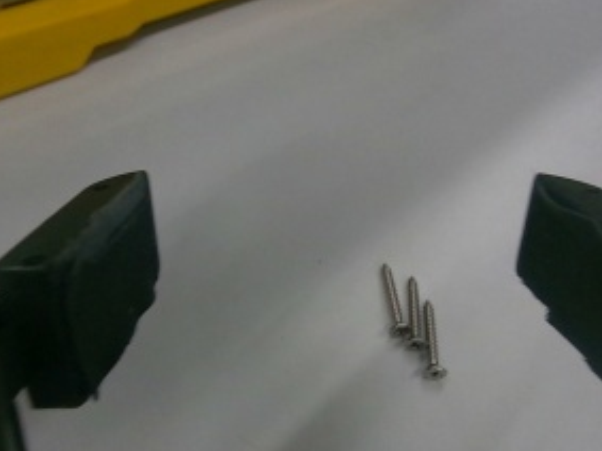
Estimate the distance between the camera and the surface at 532,149.
A) 110 mm
B) 200 mm
C) 364 mm
Answer:
B
Tell me how far into the scene the surface at 335,318 sits, measured from the camera.
A) 225 mm
B) 143 mm
Answer:
B
How far does the surface at 332,52 lie from the point of view of this shot?
A) 451 mm
B) 220 mm
Answer:
B
how far away is the surface at 230,96 from the camera in this shot
A) 118 mm
B) 316 mm
C) 193 mm
Answer:
C
